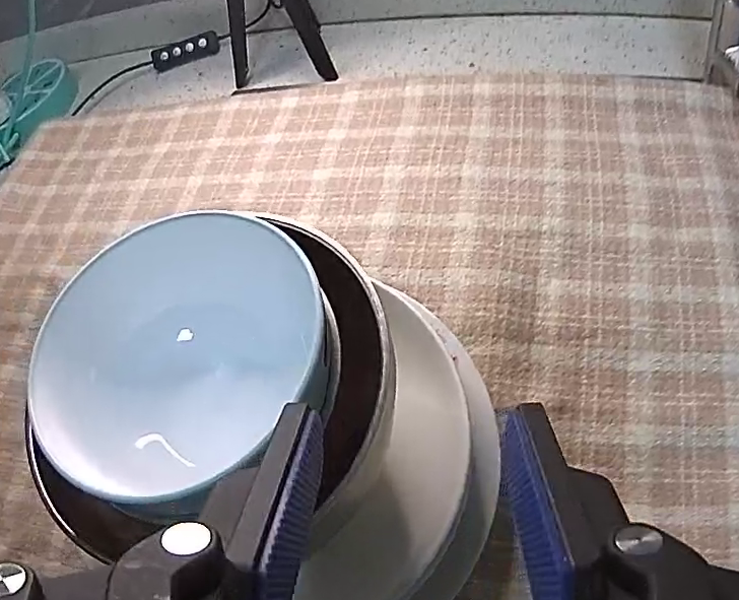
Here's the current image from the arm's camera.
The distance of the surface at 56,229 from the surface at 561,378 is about 37 cm.
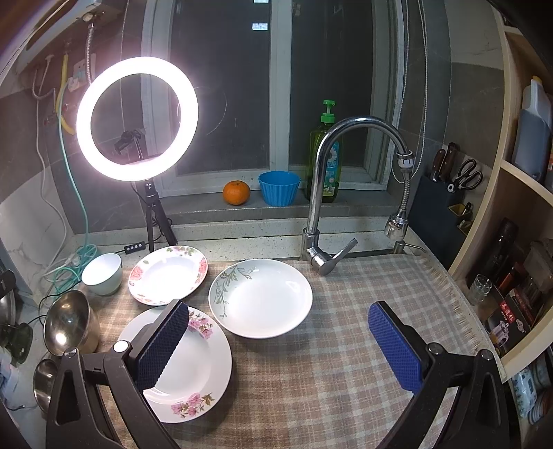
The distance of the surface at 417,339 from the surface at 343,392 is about 26 cm.
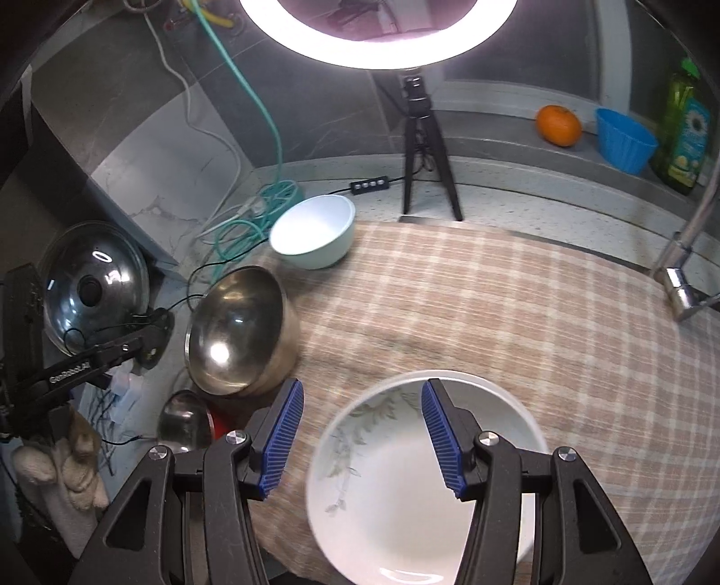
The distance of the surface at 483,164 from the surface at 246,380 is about 44 cm.
